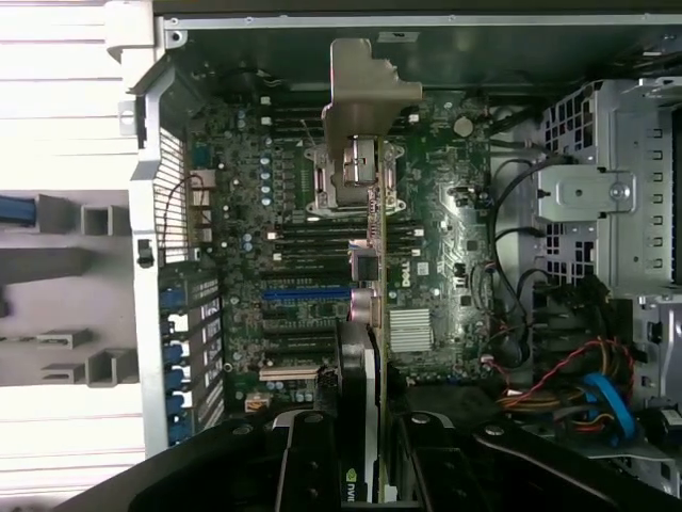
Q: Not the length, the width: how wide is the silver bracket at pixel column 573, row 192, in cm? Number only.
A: 4.8
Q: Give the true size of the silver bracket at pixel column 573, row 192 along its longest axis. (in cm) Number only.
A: 8.6
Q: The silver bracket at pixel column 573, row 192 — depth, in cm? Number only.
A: 36.1
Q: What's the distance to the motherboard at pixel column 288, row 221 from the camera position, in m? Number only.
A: 0.433
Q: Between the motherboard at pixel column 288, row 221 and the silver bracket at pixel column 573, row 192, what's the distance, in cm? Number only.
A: 26.7
